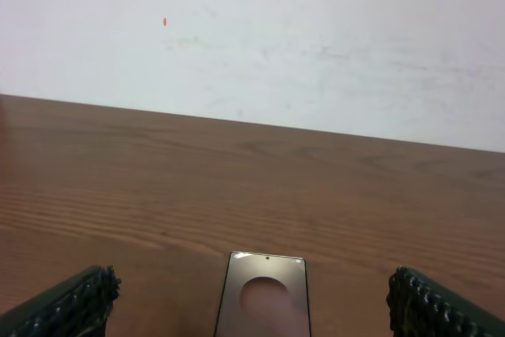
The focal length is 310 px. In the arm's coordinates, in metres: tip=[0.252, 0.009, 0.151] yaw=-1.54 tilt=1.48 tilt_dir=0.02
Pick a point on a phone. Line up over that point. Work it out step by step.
Phone: pixel (263, 318)
Where the gripper would land: below the picture
Offset right in the picture: about 0.025 m
Offset up in the picture: about 0.098 m
Picture right, in the arm's axes = (cos(yaw), sin(yaw)) = (cos(-1.54), sin(-1.54)) = (0.031, -1.000)
Picture up, in the arm's axes = (-sin(yaw), cos(yaw)) = (1.000, 0.031)
Move = offset right * picture right + offset up * picture up = 0.025 * (0.031, -1.000) + 0.098 * (1.000, 0.031) = (0.099, -0.022) m
Target = tip + move = (0.252, 0.009) + (0.099, -0.022) = (0.351, -0.013) m
Length of the move = sqrt(0.099^2 + (-0.022)^2) = 0.101 m
Lined up before moving (within 0.02 m)? 0.101 >= 0.02, so no
